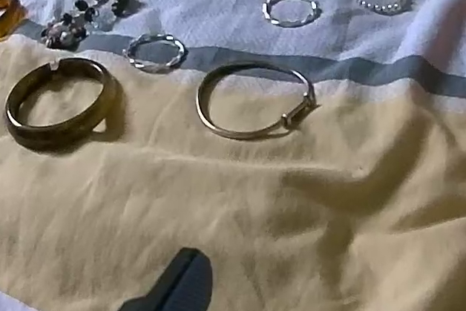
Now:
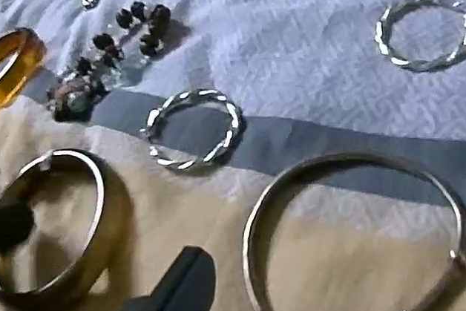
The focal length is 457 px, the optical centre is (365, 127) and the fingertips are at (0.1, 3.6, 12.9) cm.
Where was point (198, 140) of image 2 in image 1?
[160, 57]
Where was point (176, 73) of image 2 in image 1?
[140, 25]
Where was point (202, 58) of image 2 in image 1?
[156, 18]
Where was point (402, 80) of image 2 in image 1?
[277, 31]
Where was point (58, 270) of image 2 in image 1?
[68, 121]
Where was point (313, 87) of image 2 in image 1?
[228, 33]
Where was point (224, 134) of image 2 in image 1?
[175, 55]
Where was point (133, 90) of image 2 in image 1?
[107, 33]
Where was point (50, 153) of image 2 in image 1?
[58, 59]
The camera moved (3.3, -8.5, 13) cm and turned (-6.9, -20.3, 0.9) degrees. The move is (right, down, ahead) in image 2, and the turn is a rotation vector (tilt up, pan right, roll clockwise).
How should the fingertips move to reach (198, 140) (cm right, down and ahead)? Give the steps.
In image 1: (160, 57)
Lens distortion: too large to triangulate
Estimated depth ≈ 16.8 cm
Right of the camera ≈ -6.4 cm
Down from the camera ≈ 0.5 cm
From the fingertips = (right, down, depth) - fingertips = (-6.4, 0.5, 16.8) - (0.1, 3.6, 12.9) = (-6.5, -3.1, 3.9) cm
Is that point where the fingertips would close? no
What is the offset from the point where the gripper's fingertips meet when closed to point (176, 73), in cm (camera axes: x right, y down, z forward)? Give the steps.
In image 1: (140, 25)
Lens distortion: too large to triangulate
Estimated depth ≈ 19.3 cm
Right of the camera ≈ -8.5 cm
Down from the camera ≈ -2.4 cm
From the fingertips = (right, down, depth) - fingertips = (-8.5, -2.4, 19.3) - (0.1, 3.6, 12.9) = (-8.6, -6.0, 6.4) cm
Is that point where the fingertips would close? no
